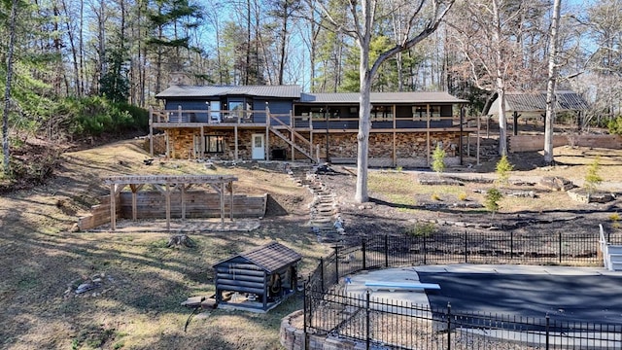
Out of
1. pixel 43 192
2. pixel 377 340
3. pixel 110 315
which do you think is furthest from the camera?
pixel 43 192

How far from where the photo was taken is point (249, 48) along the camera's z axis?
40719 mm

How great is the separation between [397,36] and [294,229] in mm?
28797

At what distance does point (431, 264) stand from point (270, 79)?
36098 millimetres

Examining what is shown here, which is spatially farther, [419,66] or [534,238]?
[419,66]

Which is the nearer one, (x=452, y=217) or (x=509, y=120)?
(x=452, y=217)

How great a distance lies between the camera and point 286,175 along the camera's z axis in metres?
22.2

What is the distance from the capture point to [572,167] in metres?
25.4

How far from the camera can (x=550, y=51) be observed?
2669 centimetres

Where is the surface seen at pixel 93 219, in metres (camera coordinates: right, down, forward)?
(-8.06, 1.64, 16.05)

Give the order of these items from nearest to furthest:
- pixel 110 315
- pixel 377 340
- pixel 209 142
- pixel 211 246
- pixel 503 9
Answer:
1. pixel 377 340
2. pixel 110 315
3. pixel 211 246
4. pixel 209 142
5. pixel 503 9

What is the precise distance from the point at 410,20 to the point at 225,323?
13271mm

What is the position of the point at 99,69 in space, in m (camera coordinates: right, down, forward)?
(-16.82, -8.39, 34.44)

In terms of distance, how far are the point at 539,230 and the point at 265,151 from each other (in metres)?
17.1

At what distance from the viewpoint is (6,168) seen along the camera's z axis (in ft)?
53.3

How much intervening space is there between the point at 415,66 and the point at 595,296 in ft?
132

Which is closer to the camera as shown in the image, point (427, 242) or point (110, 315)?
point (110, 315)

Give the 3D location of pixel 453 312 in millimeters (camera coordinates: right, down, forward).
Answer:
(2823, 2727, 8578)

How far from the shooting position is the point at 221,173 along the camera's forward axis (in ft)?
70.0

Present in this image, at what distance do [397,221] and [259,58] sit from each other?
105ft

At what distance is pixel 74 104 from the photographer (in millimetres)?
25719

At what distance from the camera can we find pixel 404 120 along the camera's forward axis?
28516 mm

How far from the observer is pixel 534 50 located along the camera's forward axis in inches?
1324
